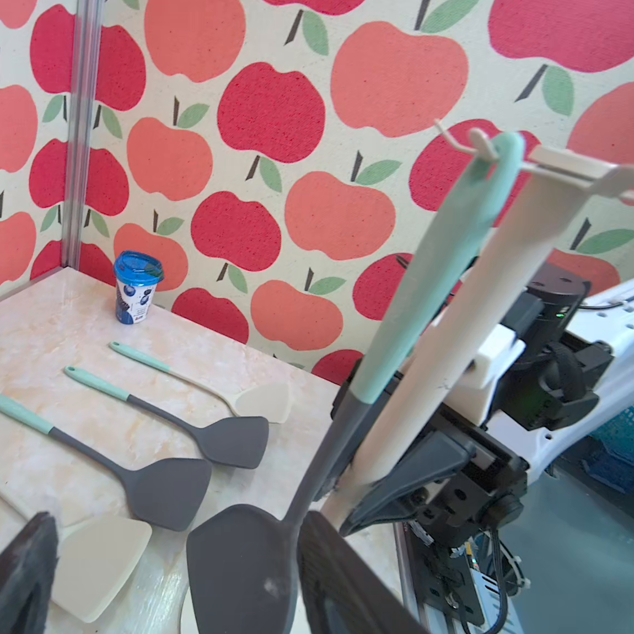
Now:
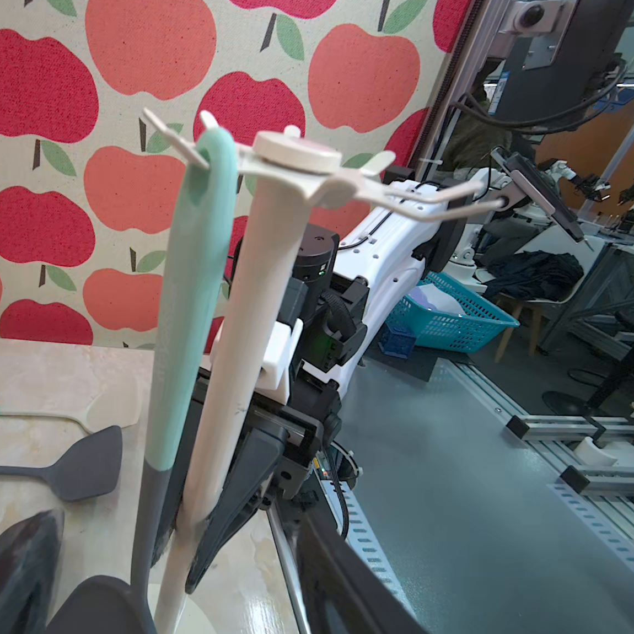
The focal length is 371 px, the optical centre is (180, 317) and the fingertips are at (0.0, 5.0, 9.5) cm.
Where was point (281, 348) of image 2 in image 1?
[498, 350]
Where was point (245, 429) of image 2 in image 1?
[431, 425]
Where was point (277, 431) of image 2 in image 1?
[464, 442]
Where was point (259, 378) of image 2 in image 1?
[467, 370]
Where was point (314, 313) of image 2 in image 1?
[533, 359]
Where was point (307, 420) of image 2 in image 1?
[501, 448]
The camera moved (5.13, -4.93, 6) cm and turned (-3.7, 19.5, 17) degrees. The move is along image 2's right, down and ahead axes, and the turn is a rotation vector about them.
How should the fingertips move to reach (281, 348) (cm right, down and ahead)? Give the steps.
In image 1: (498, 350)
Lens distortion: small
Without the rotation = (498, 350) rotated by (3.7, -19.5, -17) degrees = (319, 262)
Shift in y = 262 - 348 = -86 px
Pixels from centre = 262 - 317 = -55 px
Depth = (focal length · move down - pixels from centre · move ahead) / shift = (371 · (-4.93) - (-55) · 6) / (-86) = (-1829.03 - (-330)) / (-86) = -1499.03 / (-86) = 17.4 cm
Right of the camera ≈ 4.8 cm
Down from the camera ≈ 1.3 cm
Offset = (right, down, depth) - fingertips = (4.8, 1.3, 17.4) - (0.0, 5.0, 9.5) = (4.8, -3.7, 7.9) cm
Is that point where the fingertips would close? no
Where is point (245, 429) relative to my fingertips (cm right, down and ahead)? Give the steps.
In image 1: (431, 425)
Lens distortion: small
Without the rotation = (431, 425) rotated by (3.7, -19.5, -17) degrees = (289, 337)
Shift in y = 337 - 429 = -92 px
Pixels from centre = 337 - 317 = 20 px
Depth = (focal length · move down - pixels from centre · move ahead) / shift = (371 · (-4.93) - 20 · 6) / (-92) = (-1829.03 - 120) / (-92) = -1949.03 / (-92) = 21.2 cm
Right of the camera ≈ 3.7 cm
Down from the camera ≈ 6.0 cm
Offset = (right, down, depth) - fingertips = (3.7, 6.0, 21.2) - (0.0, 5.0, 9.5) = (3.7, 1.0, 11.7) cm
Is that point where the fingertips would close? no
